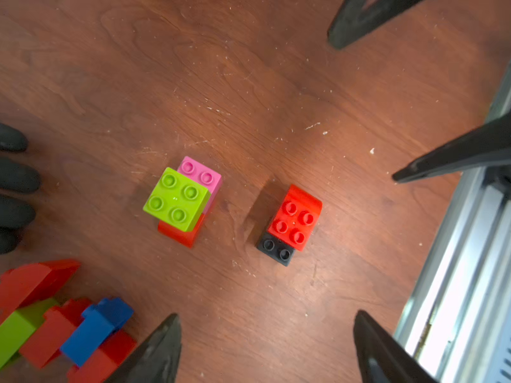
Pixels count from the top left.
Input: In this wrist-cam shot, is the lime green brick at pixel [177, 201] on the left or the right side of the fingers?
Output: Left.
Input: State the lateral offset of the blue brick at pixel [107, 315] with respect to the gripper tips. Answer in cm.
Output: Left: 11.9 cm.
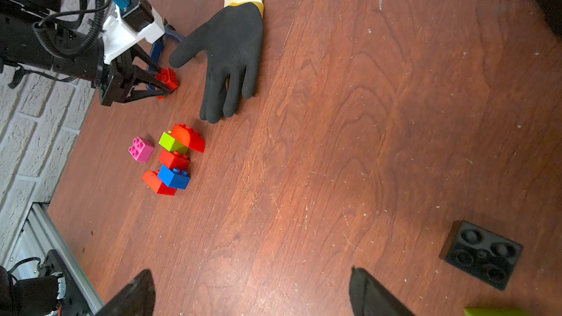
Input: In this wrist-cam shot, is the blue brick at pixel [175, 177] on the left or the right side of the fingers?
Output: Left.
Input: State the lateral offset of the lime green brick at pixel [169, 143] with respect to the gripper tips. Answer in cm.
Output: Left: 12.8 cm.
